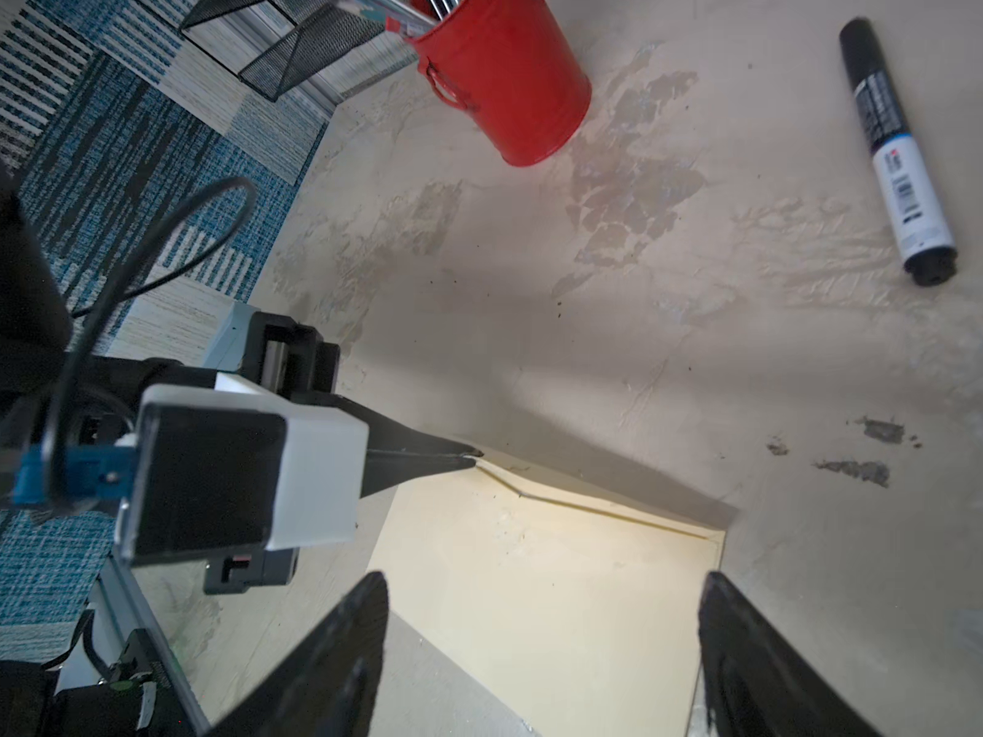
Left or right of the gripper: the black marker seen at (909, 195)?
Right
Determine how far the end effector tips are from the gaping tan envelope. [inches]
5.6 inches
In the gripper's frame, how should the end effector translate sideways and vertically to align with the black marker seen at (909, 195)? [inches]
6.1 inches right; 2.7 inches up
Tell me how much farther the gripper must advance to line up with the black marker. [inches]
5.1 inches
